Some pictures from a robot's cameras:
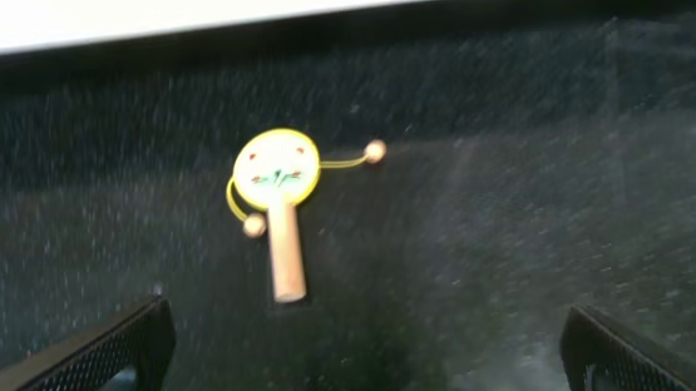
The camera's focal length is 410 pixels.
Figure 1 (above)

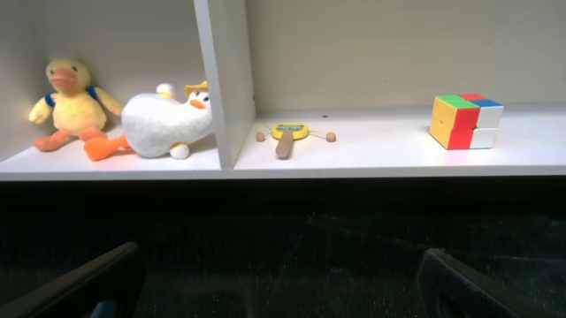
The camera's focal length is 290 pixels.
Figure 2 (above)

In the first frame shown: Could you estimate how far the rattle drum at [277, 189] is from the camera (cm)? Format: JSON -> {"result_cm": 23.9}
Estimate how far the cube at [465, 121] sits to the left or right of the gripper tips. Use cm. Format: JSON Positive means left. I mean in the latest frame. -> {"left_cm": -19.4}
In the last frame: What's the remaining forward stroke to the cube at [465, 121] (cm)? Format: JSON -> {"result_cm": 22.5}
